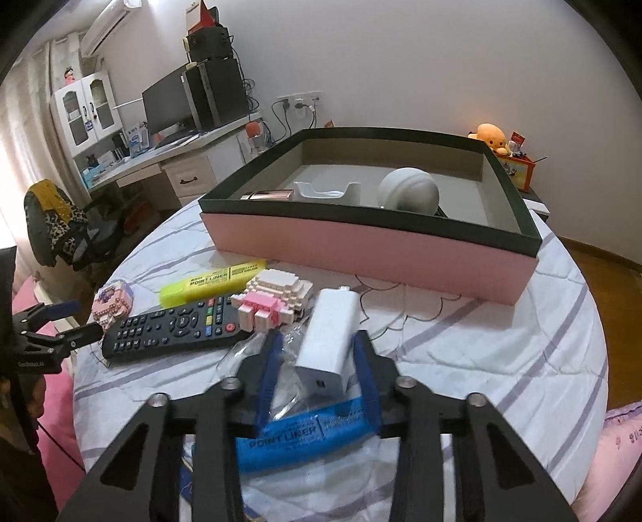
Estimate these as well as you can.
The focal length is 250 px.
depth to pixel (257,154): 1.087 m
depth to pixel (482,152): 0.248 m
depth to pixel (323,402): 0.121 m
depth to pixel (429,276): 0.159 m
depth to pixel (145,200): 1.906 m
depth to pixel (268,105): 1.123 m
